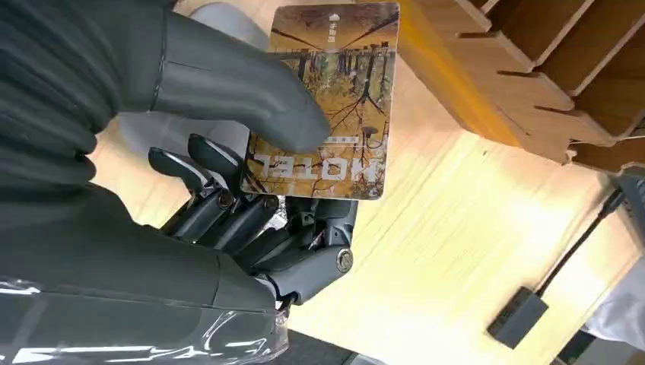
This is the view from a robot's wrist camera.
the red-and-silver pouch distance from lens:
not in view
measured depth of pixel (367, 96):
12.3cm
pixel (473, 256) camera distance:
33.0cm
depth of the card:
12.6cm
